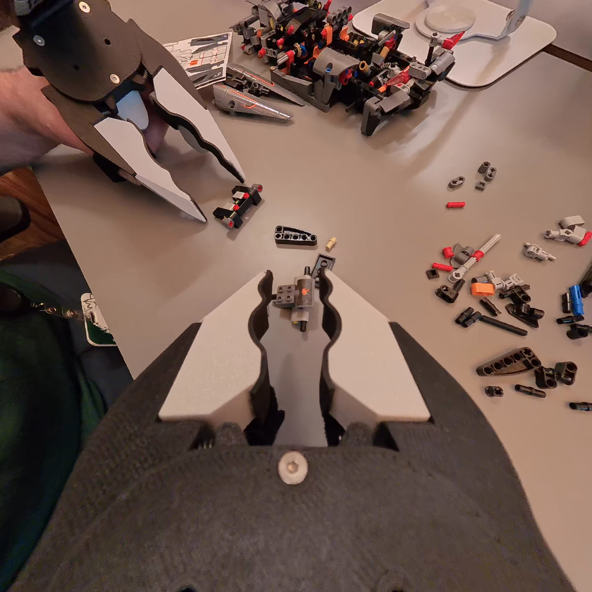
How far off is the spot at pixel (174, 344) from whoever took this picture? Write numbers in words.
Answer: eighty-four millimetres
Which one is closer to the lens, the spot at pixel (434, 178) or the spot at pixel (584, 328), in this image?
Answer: the spot at pixel (584, 328)
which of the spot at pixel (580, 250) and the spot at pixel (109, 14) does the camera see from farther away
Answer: the spot at pixel (580, 250)
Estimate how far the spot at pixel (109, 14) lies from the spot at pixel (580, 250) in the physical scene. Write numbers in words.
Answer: four hundred fourteen millimetres
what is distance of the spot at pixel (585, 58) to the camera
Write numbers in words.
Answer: two hundred ninety-eight millimetres
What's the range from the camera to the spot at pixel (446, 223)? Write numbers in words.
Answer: two hundred thirty millimetres
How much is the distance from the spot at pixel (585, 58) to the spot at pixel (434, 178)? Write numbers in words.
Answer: two hundred seventy-one millimetres
